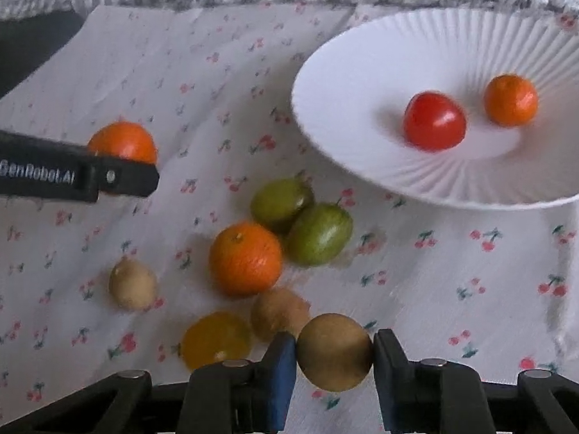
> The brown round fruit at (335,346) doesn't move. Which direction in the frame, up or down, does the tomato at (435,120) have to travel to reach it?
down
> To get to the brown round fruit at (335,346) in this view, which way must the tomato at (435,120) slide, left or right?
left
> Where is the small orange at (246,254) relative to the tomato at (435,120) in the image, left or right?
left
